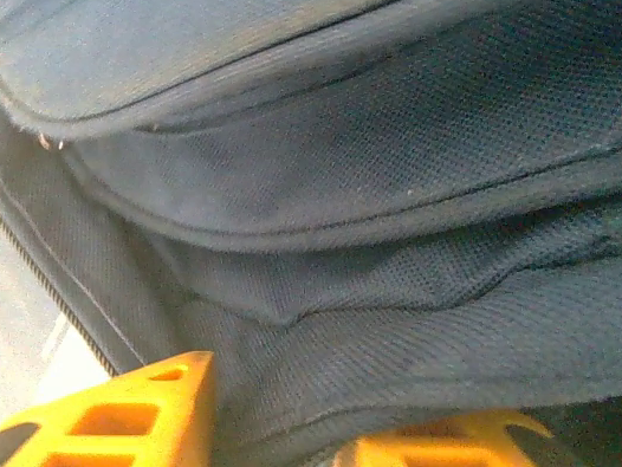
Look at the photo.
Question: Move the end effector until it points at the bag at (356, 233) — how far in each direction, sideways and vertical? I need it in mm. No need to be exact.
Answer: 14 millimeters to the right and 33 millimeters up.

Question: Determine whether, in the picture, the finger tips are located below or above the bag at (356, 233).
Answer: Below.

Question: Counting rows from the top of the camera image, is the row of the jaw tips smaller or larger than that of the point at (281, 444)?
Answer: Smaller.

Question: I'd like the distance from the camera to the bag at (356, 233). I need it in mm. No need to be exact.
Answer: 79 millimeters.

